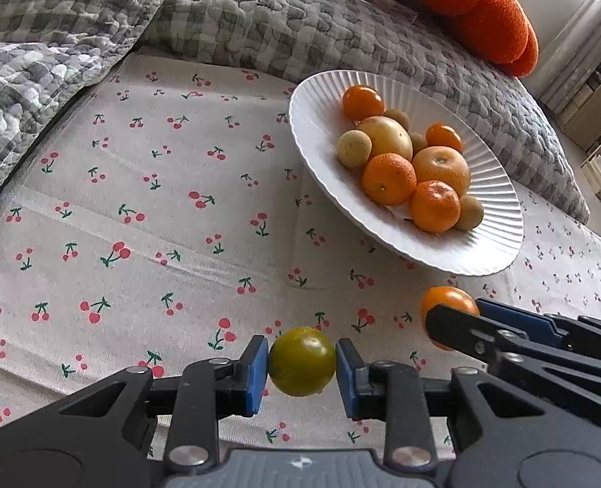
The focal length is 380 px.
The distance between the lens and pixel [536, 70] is 1.812 m.
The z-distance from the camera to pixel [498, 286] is 0.286 m.
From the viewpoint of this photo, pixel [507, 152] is 0.383 m away.
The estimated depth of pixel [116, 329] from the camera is 0.174 m.
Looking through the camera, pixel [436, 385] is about 0.092 m away.
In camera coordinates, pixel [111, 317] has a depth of 0.176 m.
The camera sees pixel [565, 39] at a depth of 1.561 m.
